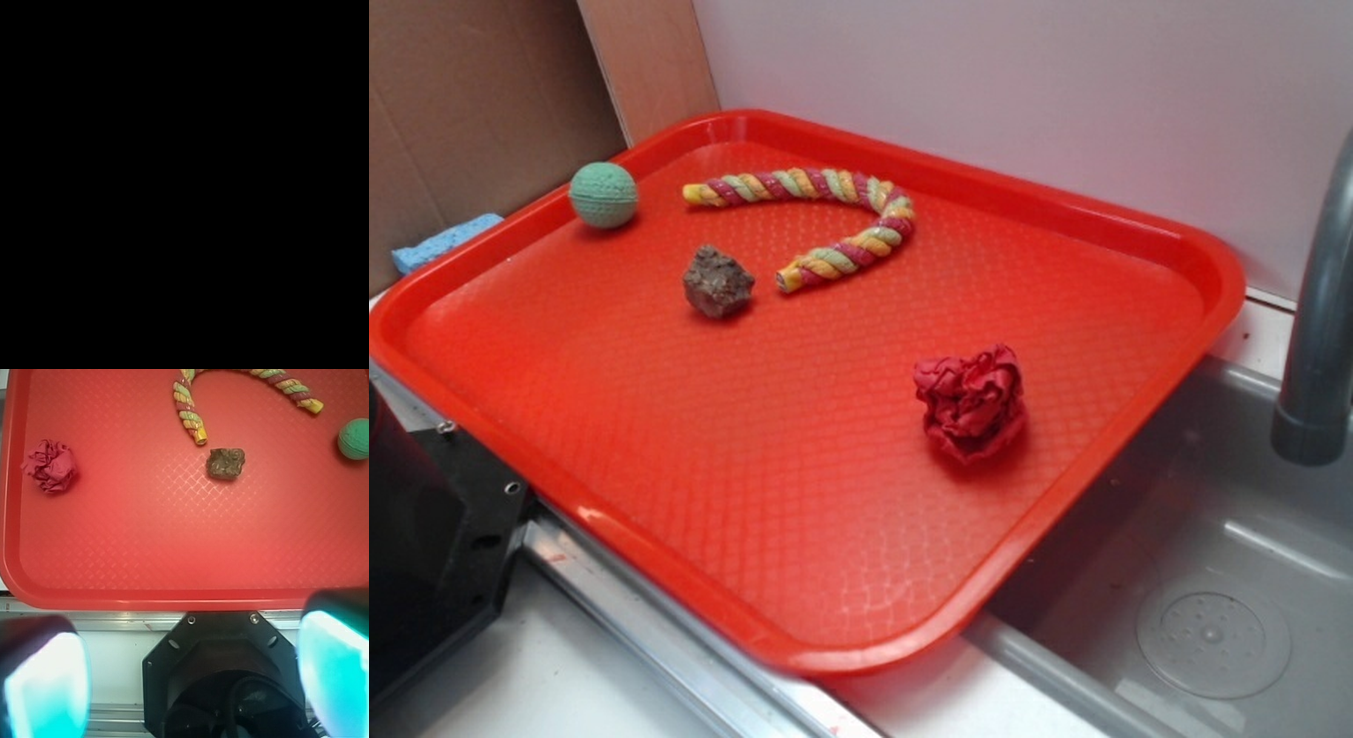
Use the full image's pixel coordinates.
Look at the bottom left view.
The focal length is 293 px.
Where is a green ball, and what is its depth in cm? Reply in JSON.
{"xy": [359, 437], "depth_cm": 27.6}
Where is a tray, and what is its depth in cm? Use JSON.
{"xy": [192, 553], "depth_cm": 29.7}
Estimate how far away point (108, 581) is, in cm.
29.3
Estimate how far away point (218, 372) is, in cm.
31.3
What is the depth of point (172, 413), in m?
0.309
